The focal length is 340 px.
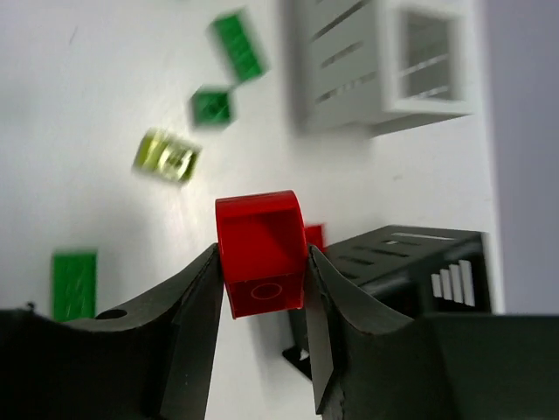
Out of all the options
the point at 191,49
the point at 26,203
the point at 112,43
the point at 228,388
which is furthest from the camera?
the point at 228,388

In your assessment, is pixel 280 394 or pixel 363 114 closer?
pixel 363 114

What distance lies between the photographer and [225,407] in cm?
35.5

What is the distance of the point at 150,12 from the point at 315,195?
0.802 ft

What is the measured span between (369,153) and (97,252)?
12.73 inches

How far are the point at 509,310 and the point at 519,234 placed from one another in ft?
0.45

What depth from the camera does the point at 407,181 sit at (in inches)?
18.29

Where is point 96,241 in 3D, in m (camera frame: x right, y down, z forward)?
(-0.160, 0.022, 0.296)

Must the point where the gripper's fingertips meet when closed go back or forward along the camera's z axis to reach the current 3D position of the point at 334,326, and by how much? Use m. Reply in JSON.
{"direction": "back", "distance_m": 0.084}

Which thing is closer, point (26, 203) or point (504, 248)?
point (26, 203)

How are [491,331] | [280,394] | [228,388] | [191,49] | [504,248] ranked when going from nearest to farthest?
[491,331] → [191,49] → [228,388] → [280,394] → [504,248]

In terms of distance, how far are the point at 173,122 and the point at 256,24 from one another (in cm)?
14.1

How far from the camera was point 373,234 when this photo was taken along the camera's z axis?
0.41 metres

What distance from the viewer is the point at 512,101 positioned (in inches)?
20.13

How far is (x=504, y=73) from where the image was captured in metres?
0.51

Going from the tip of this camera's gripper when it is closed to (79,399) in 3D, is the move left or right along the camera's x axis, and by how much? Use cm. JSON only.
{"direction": "left", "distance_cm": 1.9}

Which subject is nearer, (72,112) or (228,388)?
(72,112)

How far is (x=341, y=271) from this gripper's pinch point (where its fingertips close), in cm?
17.2

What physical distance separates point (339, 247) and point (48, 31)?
33.6 cm

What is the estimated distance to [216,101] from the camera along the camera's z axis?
320 mm

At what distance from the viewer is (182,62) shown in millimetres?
325

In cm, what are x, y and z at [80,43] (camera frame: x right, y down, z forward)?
(-16.8, -14.5, 28.6)

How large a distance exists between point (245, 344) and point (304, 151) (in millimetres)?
220

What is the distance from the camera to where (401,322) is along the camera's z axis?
67mm

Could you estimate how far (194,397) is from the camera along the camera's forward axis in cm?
8.8

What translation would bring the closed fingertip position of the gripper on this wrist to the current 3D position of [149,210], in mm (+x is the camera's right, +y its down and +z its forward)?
(-114, -21, 166)

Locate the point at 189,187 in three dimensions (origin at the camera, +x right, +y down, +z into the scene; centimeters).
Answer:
(-8.8, -2.7, 33.1)
